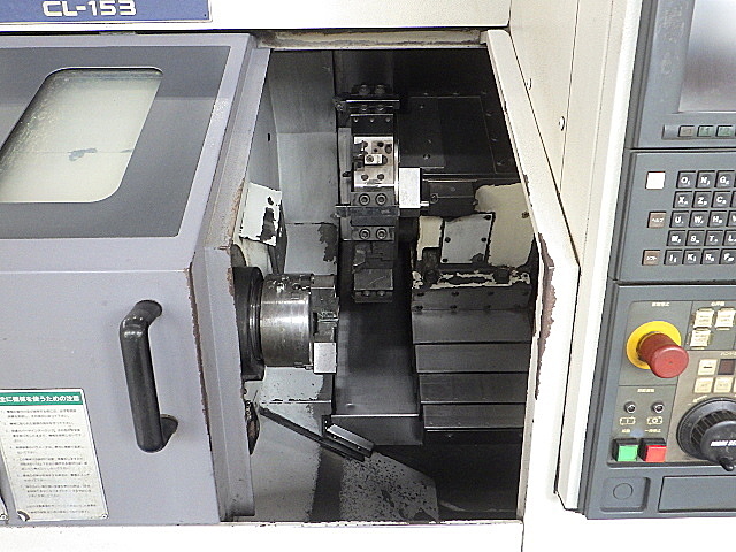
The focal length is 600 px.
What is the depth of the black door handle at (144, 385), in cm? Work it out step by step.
Endpoints: (138, 301), (158, 451)
Actual size ~ 17.3 cm
Size in the image = sqrt((158 - 138)**2 + (451 - 301)**2) = 151 px
Depth = focal length * actual size / size in the image = 600 * 17.3 / 151 = 68.7 cm
